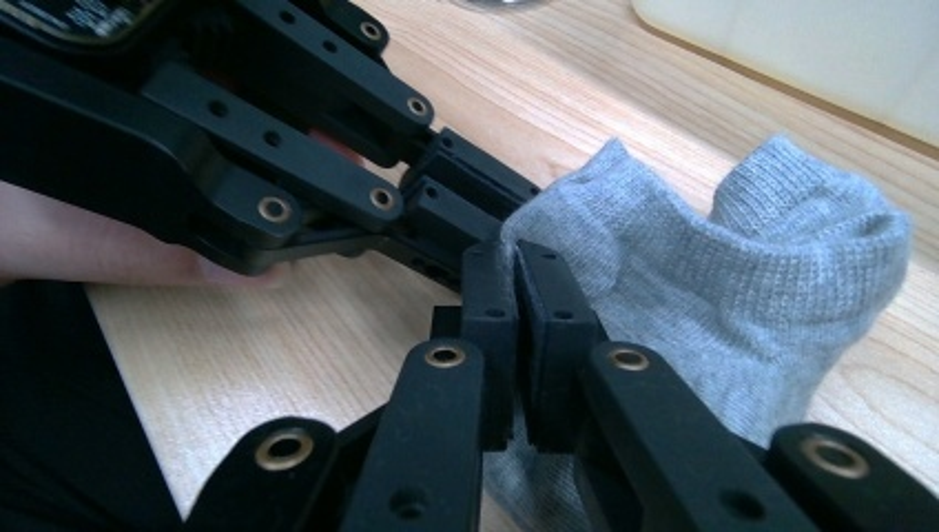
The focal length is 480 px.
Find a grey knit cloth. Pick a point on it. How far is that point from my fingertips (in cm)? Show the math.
Where the fingertips would meet: at (506, 293), depth: about 11.2 cm
Grey knit cloth: at (747, 289), depth: about 8.0 cm
Forward = object depth - fingertip depth = 8.0 - 11.2 = -3.2 cm
Right of the fingertips: about 3.8 cm
Down from the fingertips: about -0.3 cm
Distance = sqrt(forward^2 + right^2 + down^2) = sqrt((-3.2)^2 + 3.8^2 + (-0.3)^2) = 5.0 cm
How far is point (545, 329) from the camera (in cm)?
7.3
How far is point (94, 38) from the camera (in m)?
0.070
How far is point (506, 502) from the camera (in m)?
0.089
